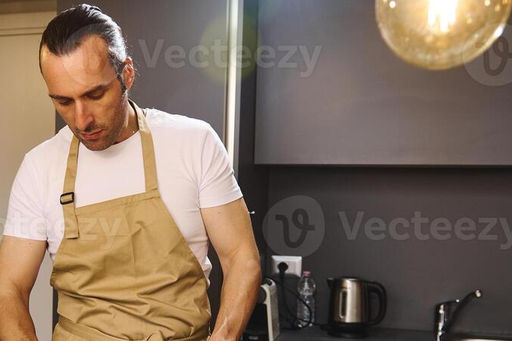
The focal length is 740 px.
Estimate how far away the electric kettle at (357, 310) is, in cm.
302.5
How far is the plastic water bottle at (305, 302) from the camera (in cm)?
324.2
